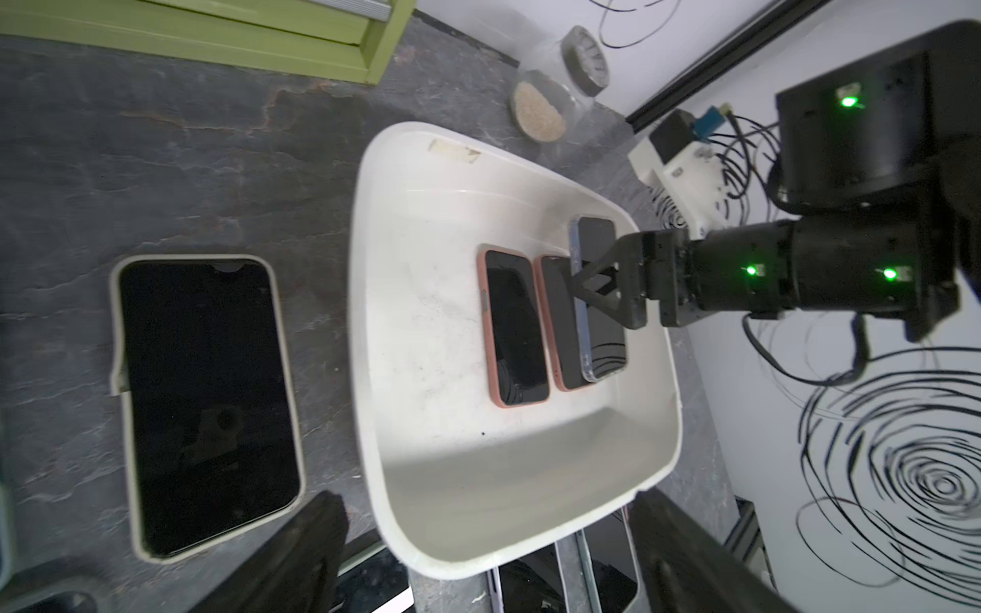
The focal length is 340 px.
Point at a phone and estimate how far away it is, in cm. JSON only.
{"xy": [512, 328], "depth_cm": 34.4}
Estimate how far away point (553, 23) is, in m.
0.48
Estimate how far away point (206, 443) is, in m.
0.19
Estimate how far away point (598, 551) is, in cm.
35.5
